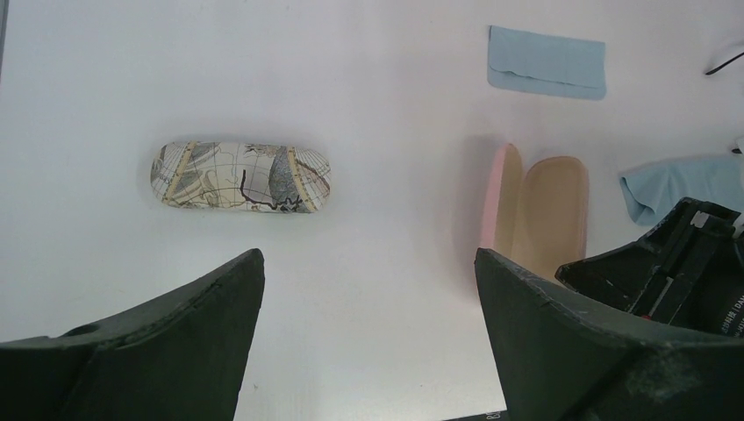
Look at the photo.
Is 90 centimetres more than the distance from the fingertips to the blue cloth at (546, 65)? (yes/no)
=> Yes
